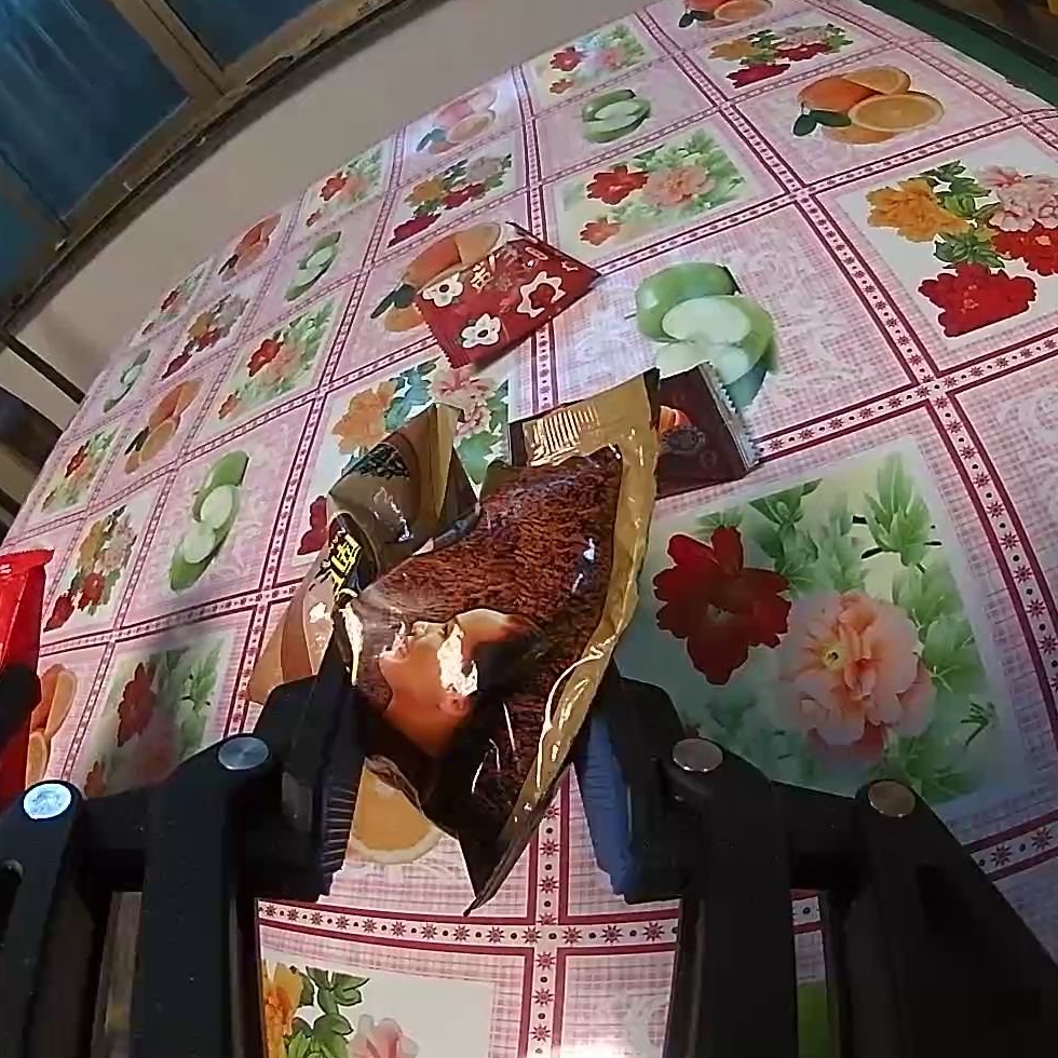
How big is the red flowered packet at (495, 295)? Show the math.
Physical size ≈ 6.5 cm
Endpoints: (435, 340), (558, 250)
Apparent size = √((558 − 435)² + (340 − 250)²) = 152 px
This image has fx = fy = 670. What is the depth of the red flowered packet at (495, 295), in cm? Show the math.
Depth = focal length × physical size ÷ apparent size = 670 × 6.5 ÷ 152 = 28.7 cm
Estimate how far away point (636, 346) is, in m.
0.234
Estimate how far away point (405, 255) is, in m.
0.402
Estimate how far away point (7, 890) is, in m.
0.047
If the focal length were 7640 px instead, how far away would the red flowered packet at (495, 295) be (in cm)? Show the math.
Depth = focal length × physical size ÷ apparent size = 7640 × 6.5 ÷ 152 = 326.7 cm
